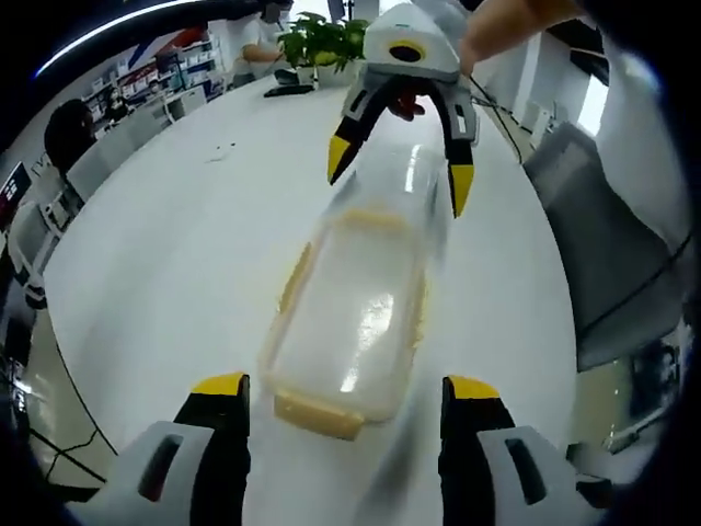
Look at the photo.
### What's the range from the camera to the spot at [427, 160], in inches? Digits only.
12.7

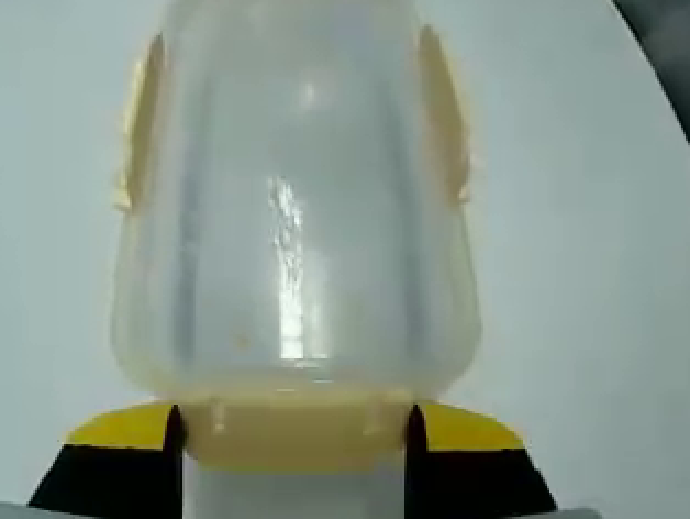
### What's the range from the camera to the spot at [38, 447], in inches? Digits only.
6.7

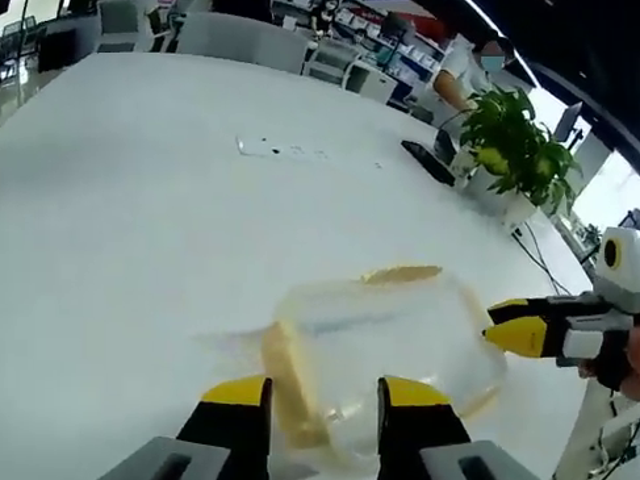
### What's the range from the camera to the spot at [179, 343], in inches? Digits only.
6.4

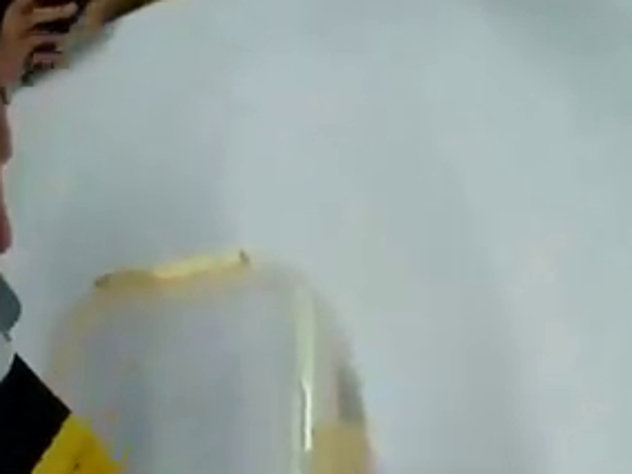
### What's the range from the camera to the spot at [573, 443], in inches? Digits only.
6.4

